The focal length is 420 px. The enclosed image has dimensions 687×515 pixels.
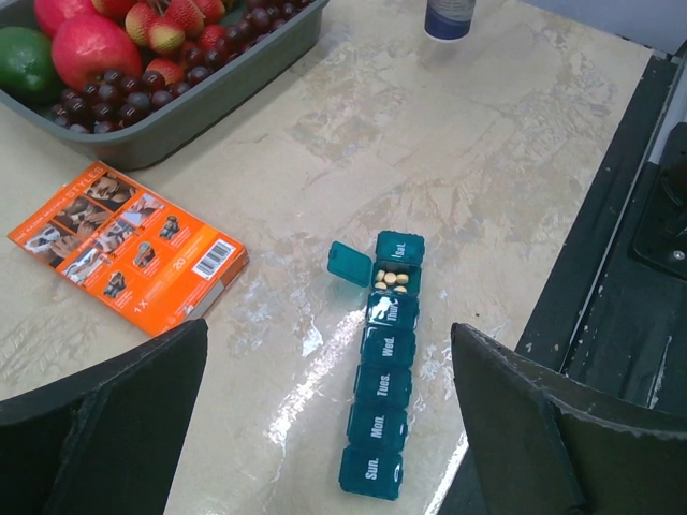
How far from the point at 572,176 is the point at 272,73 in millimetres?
341

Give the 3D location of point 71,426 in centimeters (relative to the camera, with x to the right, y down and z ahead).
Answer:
(-5.1, 3.0, 7.5)

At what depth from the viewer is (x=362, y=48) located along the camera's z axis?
51.3cm

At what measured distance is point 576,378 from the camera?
322mm

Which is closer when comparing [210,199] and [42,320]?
[42,320]

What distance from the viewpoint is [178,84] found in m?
0.400

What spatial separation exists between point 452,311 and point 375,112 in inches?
9.47

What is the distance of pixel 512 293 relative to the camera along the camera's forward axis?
360 mm

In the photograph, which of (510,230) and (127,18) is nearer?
(510,230)

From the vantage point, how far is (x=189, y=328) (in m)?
0.132

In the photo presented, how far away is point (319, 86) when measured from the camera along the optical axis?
47.7cm

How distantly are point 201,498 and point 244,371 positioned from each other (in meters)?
0.088

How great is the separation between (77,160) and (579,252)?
0.494 m

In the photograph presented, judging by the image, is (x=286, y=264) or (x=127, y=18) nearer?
(x=286, y=264)

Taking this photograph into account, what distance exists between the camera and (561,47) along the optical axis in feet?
1.731

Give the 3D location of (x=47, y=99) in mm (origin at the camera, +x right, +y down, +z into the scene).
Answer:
(-312, -166, 426)

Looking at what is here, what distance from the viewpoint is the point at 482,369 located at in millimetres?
112

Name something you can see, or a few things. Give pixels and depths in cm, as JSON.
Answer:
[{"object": "containers", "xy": [386, 376], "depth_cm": 29.9}, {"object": "pills", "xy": [391, 280], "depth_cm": 35.4}]
